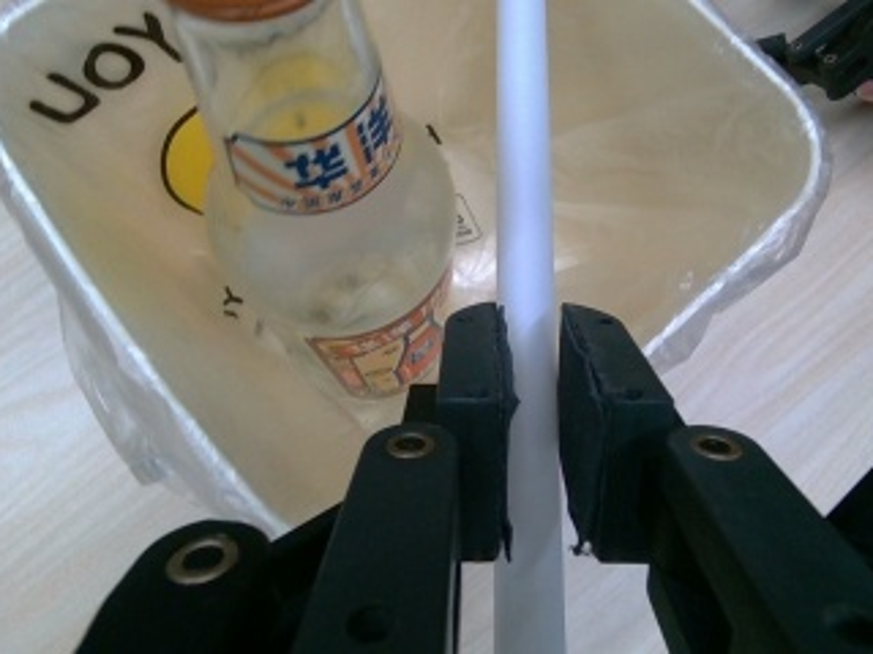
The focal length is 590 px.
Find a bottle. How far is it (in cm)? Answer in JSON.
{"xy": [328, 211], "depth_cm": 11.4}
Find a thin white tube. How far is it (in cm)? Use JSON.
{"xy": [530, 579], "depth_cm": 9.5}
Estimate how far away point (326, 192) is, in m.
0.110
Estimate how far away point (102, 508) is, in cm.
23.9
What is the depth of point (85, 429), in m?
0.248
